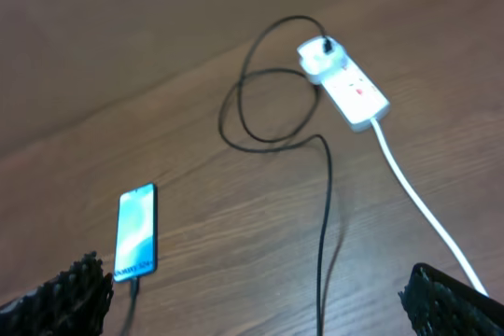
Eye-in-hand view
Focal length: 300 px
Measure the sideways offset of the phone @ [135, 264] from the jaws. -> Left: 19.8 cm
Check the wrist cam and decide if the hand goes up or down to aim at the white plug @ [332, 70]. -> Up
In the direction the fingers point, how far is the white plug @ [332, 70] ahead of the jaws? -> 43.3 cm
How far forward must the end effector still travel before its fingertips draw even with the phone @ [135, 264]? -> 28.9 cm
